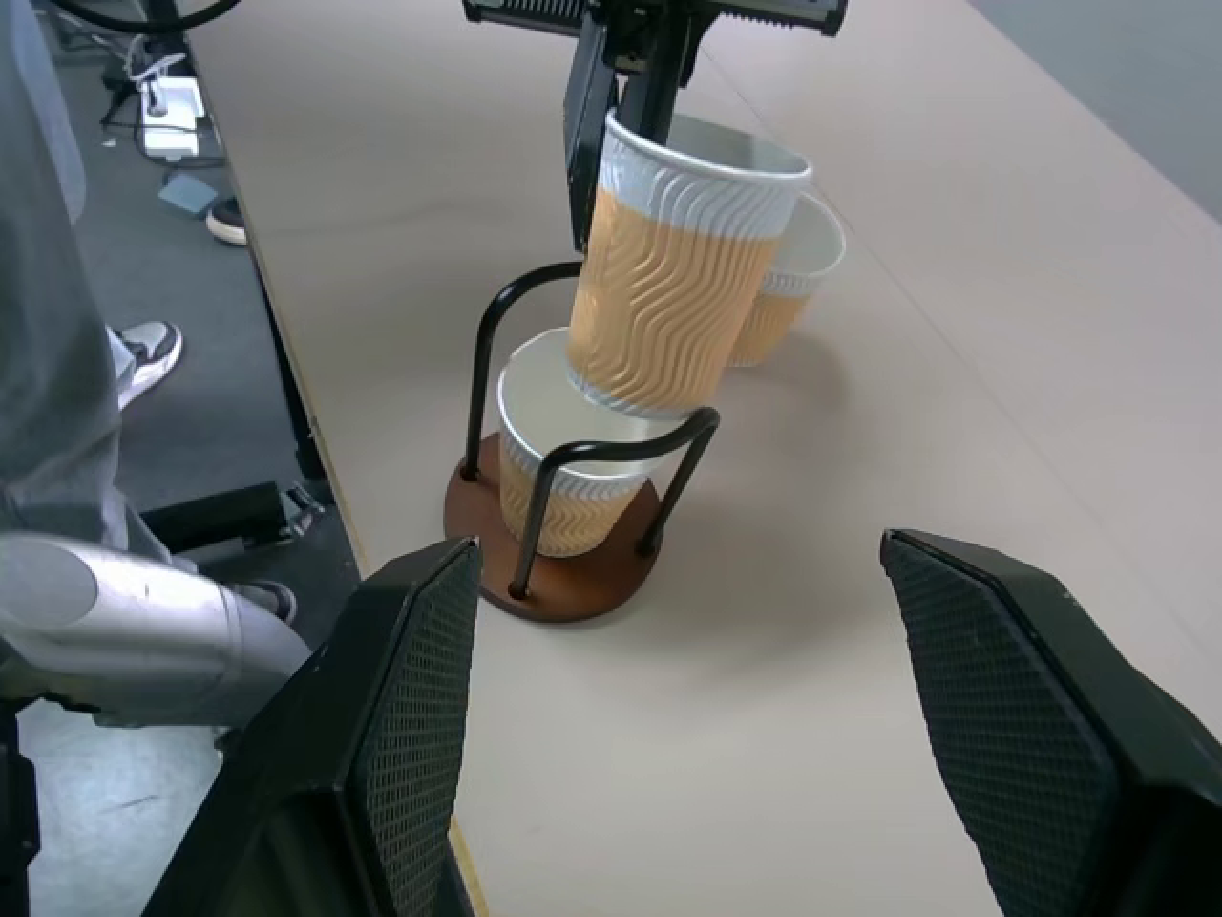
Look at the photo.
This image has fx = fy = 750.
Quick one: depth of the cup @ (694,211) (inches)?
8.0 inches
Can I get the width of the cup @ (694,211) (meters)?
0.053 meters
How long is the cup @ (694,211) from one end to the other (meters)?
0.102 meters
